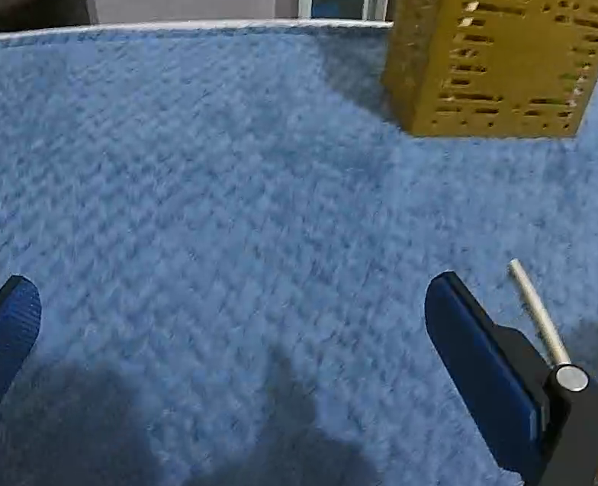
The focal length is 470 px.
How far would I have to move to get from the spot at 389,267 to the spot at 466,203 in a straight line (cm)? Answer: 7.2 cm.
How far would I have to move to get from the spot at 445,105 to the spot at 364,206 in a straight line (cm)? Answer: 9.6 cm.
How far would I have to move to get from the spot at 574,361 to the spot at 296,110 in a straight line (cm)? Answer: 23.4 cm.
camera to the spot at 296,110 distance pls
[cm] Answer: 31.1 cm.
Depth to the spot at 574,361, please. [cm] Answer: 19.8 cm.
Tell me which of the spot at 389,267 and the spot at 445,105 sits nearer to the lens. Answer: The spot at 389,267.
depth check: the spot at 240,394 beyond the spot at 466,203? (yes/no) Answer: No.
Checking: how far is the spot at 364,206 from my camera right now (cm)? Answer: 25.6 cm.
